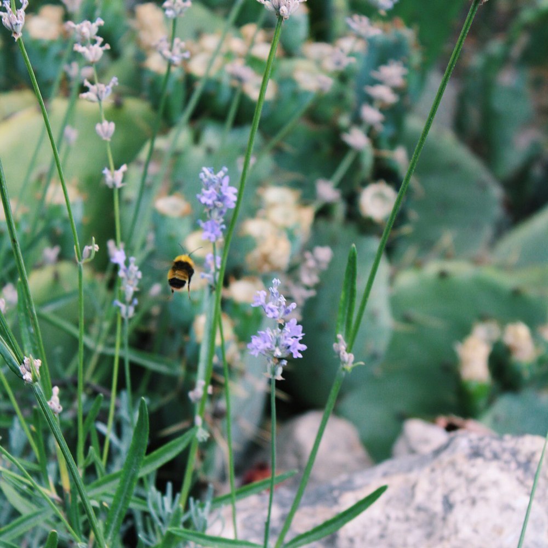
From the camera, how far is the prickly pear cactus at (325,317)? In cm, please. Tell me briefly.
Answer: Its depth is about 70.4 cm.
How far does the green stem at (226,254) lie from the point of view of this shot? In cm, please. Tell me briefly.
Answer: It's roughly 38.6 cm from the lens.
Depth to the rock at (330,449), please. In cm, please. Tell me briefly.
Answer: 70.5 cm.
